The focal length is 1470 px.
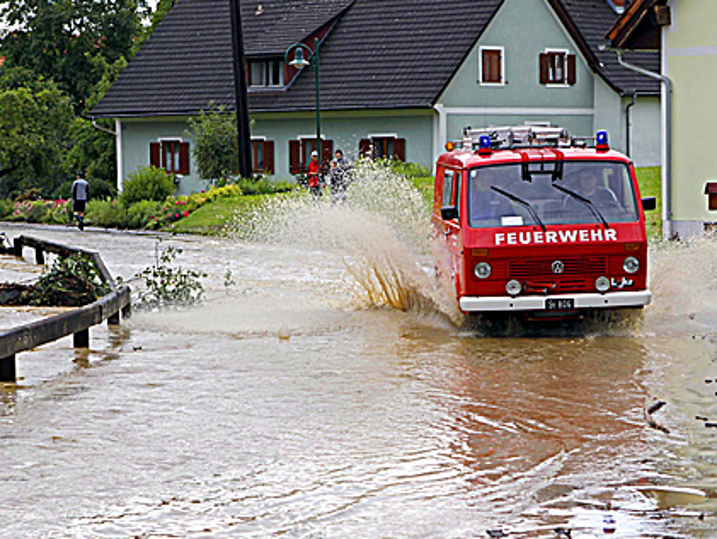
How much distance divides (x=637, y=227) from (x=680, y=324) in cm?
155

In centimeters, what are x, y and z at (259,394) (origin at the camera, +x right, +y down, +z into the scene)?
(-80, 102, 1199)

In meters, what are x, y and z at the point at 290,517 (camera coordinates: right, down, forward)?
(-0.36, 1.30, 7.71)

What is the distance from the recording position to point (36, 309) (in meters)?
20.4

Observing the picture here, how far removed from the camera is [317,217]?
756 inches

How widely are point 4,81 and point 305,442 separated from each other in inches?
2488

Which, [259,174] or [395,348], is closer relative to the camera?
[395,348]

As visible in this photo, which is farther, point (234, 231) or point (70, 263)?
point (234, 231)

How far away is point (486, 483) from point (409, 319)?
8.90 metres

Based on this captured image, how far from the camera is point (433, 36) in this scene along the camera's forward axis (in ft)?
172

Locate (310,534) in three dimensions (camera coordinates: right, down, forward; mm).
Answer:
(-239, 1326, 7373)

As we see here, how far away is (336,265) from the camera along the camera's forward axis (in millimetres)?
25923

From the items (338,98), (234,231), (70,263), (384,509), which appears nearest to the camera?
(384,509)

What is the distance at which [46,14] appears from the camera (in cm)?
7170

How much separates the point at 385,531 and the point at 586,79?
5044 centimetres

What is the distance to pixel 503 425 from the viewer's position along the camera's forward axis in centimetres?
1046

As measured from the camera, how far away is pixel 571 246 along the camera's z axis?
15044 mm

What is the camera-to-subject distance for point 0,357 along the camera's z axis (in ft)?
41.1

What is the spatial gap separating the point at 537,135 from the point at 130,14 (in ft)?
201

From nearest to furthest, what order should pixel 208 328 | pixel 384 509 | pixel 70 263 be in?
pixel 384 509, pixel 208 328, pixel 70 263

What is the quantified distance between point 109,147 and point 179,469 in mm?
53007

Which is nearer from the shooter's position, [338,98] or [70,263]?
[70,263]

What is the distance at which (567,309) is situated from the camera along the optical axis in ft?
49.4
